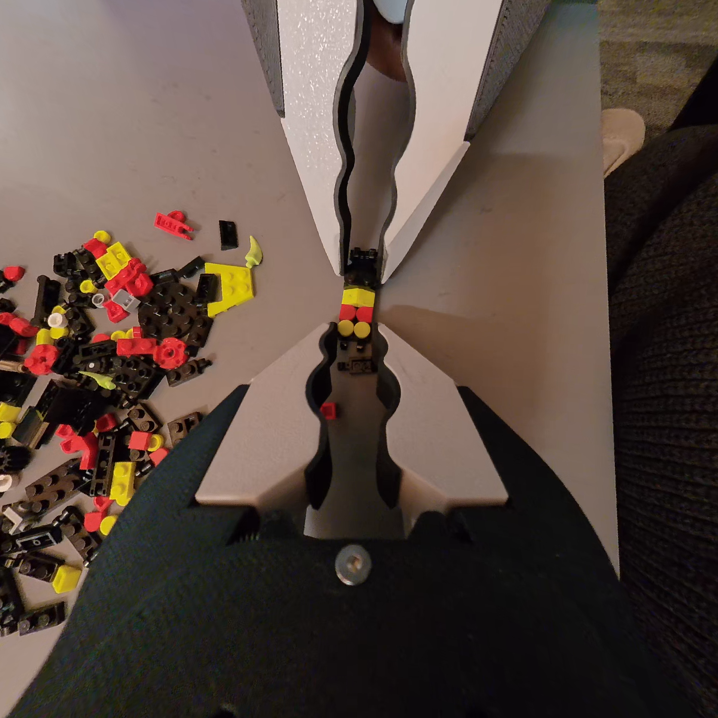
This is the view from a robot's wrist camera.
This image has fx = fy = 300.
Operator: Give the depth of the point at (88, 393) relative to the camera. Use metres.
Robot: ~0.147 metres
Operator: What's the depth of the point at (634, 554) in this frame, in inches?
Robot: ~4.8 inches
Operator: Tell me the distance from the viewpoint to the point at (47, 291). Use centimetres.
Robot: ~16.0 centimetres
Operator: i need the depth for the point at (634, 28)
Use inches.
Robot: ~43.1 inches
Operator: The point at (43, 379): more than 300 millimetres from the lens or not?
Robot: no
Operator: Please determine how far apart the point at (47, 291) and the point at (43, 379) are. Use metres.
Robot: ~0.046 metres
